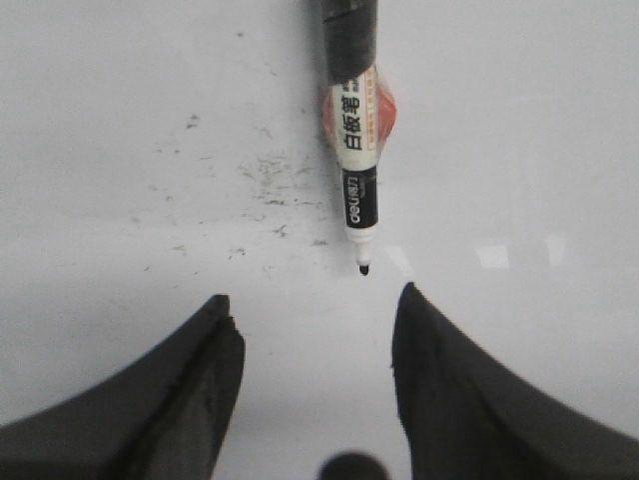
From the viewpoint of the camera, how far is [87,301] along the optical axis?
0.25 metres

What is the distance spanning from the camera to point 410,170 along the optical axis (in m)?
0.22

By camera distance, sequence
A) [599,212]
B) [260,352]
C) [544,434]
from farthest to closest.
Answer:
1. [260,352]
2. [599,212]
3. [544,434]

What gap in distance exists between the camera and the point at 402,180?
222 mm

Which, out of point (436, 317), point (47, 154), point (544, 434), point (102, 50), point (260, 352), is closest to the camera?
point (544, 434)

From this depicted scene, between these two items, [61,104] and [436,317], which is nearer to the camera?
[436,317]

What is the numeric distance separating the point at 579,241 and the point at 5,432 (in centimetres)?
24.8

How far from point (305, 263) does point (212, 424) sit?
14.9 centimetres

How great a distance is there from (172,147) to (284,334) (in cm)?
12.1

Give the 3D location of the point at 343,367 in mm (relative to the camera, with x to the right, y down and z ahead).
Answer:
(14, 88, 288)

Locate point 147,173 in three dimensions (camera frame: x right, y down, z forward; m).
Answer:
(-0.076, -0.019, 0.216)

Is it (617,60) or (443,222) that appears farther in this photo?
(443,222)

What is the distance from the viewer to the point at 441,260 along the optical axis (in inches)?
9.75

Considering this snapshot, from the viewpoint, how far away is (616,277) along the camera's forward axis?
258mm

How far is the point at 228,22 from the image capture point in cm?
18.3

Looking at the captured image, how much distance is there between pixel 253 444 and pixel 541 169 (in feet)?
0.81

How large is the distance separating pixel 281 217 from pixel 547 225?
0.13m

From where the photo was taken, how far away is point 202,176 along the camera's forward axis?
21.8 centimetres

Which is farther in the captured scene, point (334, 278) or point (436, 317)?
point (334, 278)

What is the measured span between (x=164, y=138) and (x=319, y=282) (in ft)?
0.34

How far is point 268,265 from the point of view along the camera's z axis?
246 millimetres

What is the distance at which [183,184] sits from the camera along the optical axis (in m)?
0.22

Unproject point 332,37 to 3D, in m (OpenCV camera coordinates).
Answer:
(0.004, -0.061, 0.165)
